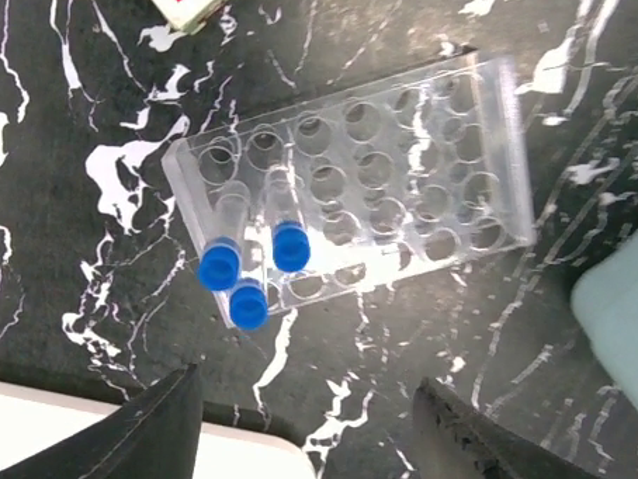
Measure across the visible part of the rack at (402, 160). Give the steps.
Actual span ≈ 8.8 cm
Edges: (331, 94), (388, 283)
Span in the image = √((388 − 331)² + (283 − 94)²) = 197 px
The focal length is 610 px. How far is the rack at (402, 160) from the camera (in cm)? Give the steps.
Depth = focal length × actual span ÷ span in the image = 610 × 8.8 ÷ 197 = 27.2 cm
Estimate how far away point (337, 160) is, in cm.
25.2
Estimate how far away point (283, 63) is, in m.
0.24
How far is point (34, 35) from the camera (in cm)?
23.3
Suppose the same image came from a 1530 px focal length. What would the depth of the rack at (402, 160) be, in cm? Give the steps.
Depth = focal length × actual span ÷ span in the image = 1530 × 8.8 ÷ 197 = 68.3 cm
